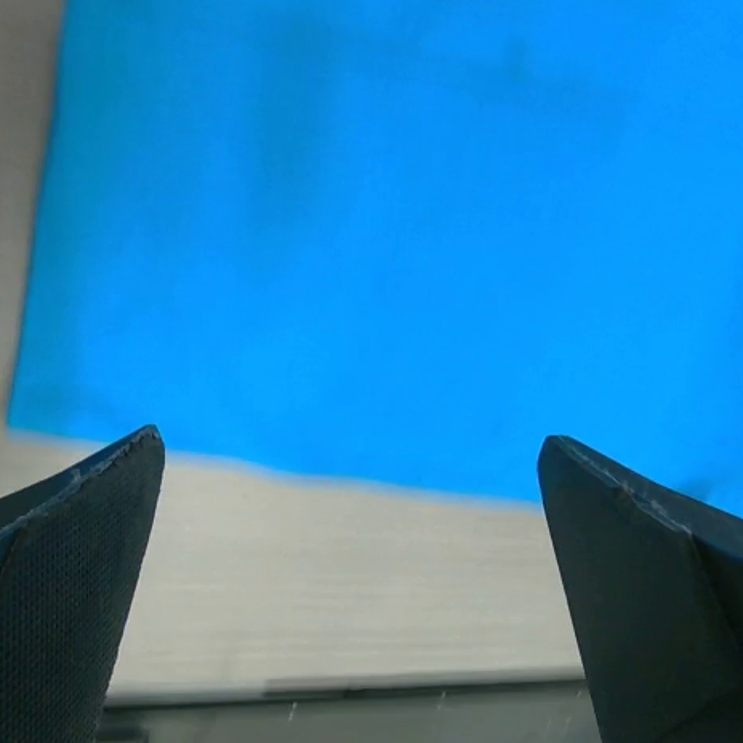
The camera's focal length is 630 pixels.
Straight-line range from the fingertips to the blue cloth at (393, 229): 0.163 meters.
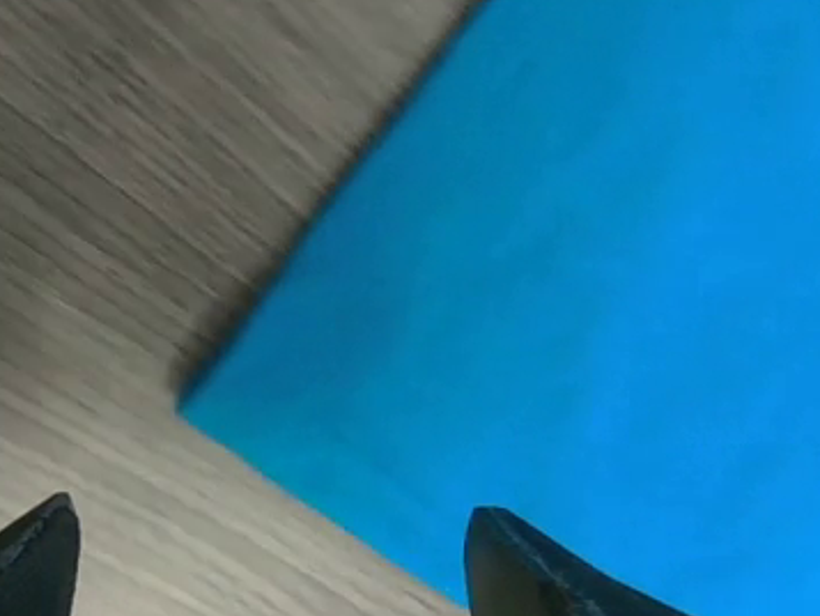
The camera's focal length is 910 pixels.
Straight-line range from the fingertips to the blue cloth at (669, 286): 0.100 meters.
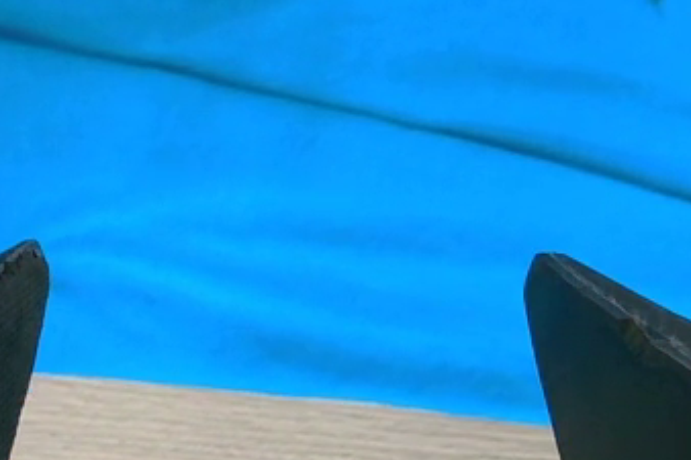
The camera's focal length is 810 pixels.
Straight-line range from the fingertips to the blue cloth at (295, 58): 0.133 meters.
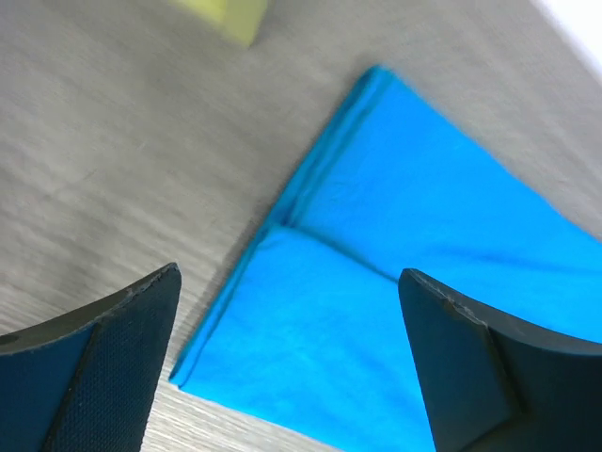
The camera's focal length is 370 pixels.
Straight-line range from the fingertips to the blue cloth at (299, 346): 0.091 meters.
